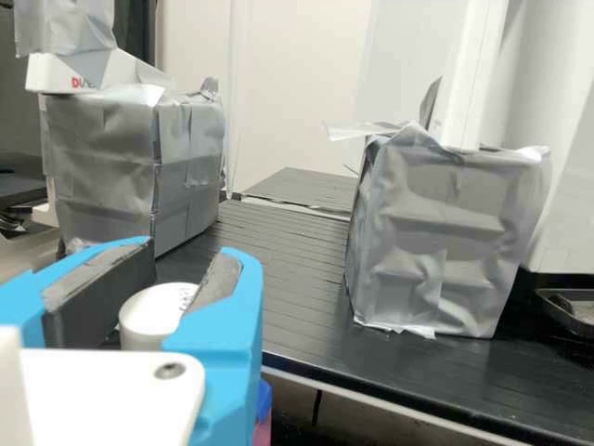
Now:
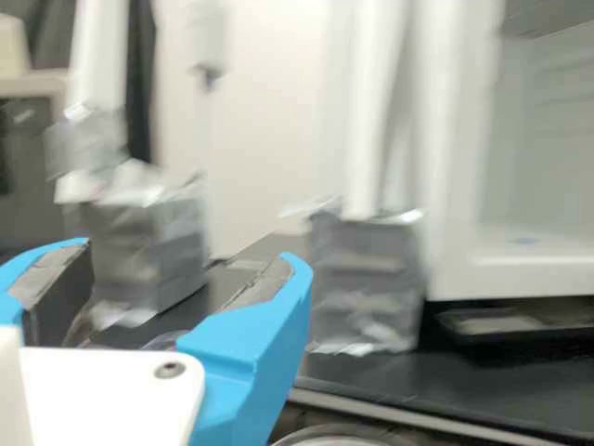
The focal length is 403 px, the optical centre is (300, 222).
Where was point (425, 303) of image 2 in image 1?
[517, 276]
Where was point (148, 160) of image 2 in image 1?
hidden
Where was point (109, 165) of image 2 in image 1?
[95, 49]
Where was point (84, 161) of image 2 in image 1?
[62, 37]
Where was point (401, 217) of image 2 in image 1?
[515, 155]
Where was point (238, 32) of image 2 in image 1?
out of view
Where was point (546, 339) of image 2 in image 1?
out of view
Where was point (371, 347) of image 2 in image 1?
[439, 328]
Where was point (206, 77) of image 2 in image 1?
out of view
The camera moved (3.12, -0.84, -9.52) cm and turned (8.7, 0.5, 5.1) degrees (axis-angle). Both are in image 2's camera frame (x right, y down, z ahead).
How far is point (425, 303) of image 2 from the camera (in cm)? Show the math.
In image 1: (517, 276)
Lens distortion: small
Corrected for the turn = (517, 276) rotated by (-8.7, -0.5, -5.1) degrees = (525, 319)
Disparity in x = 525 - 425 = 100 px
Pixels from centre = 525 - 300 = 225 px
Depth = (focal length * move right - pixels from centre * move ahead) / disparity = (403 * 3.12 - 225 * (-9.52)) / 100 = (1257.36 - (-2142)) / 100 = 3399.36 / 100 = 34.0 cm
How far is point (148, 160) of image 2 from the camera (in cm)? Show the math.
In image 1: hidden, so can't triangulate
Estimated depth ≈ 121.6 cm
